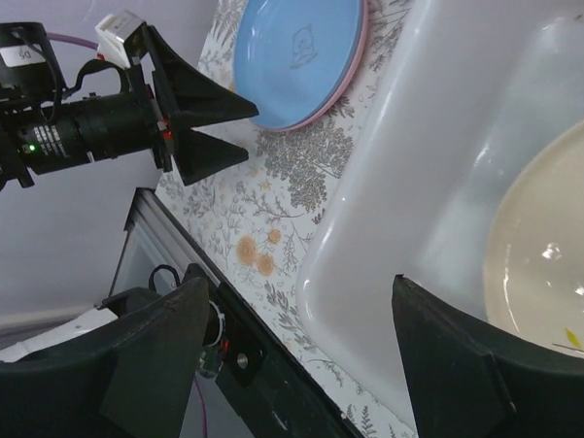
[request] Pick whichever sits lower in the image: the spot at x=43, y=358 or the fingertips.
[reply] In the image, the spot at x=43, y=358 appears lower than the fingertips.
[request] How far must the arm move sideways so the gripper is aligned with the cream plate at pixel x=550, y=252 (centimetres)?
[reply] 15.0 centimetres right or so.
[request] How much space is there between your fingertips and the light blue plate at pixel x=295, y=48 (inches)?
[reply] approx 14.7 inches
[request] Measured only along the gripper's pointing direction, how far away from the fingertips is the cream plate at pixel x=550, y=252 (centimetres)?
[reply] 5.9 centimetres in the pointing direction.
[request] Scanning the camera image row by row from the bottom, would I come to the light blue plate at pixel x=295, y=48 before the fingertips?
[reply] No.
